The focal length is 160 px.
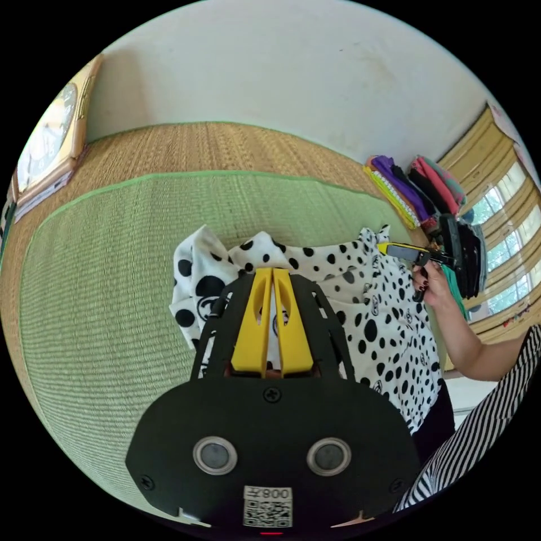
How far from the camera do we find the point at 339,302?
214mm

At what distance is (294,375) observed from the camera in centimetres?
6.1

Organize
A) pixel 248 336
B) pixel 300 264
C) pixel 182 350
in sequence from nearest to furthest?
pixel 248 336, pixel 182 350, pixel 300 264

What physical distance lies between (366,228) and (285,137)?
0.384 m

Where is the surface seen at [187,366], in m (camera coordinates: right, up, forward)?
(-0.088, -0.093, 0.134)

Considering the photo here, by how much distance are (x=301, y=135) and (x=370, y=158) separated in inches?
15.16

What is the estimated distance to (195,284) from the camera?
13.3cm

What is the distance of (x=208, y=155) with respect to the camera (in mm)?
248

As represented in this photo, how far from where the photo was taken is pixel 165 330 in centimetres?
13.7

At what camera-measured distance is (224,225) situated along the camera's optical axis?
0.202 meters

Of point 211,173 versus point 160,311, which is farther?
point 211,173

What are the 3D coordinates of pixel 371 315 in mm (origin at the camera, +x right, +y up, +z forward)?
(166, -67, 236)

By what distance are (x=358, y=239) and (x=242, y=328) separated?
0.317 m

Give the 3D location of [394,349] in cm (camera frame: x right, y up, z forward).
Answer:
(23.1, -14.0, 23.1)

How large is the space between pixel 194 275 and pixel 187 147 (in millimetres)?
313

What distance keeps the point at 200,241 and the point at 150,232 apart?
10.2 cm

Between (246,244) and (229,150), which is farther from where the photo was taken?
(229,150)

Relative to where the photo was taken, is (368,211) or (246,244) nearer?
(246,244)

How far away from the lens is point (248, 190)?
24.1cm

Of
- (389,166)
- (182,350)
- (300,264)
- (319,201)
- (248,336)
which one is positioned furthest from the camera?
(389,166)

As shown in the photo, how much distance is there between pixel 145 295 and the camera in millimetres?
139

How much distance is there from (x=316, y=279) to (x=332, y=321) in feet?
0.482

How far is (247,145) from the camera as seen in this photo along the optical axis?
0.997 ft
